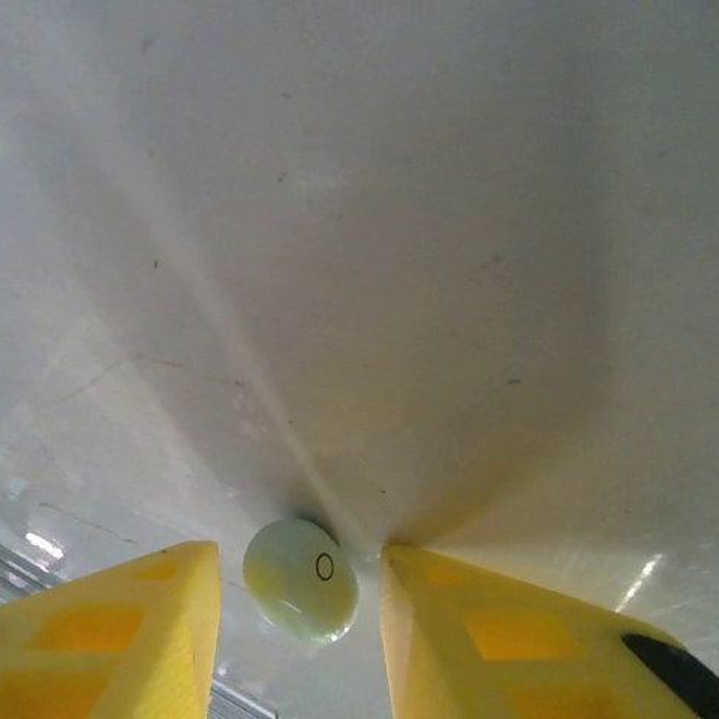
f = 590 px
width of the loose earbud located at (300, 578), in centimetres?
About 1.9 cm.
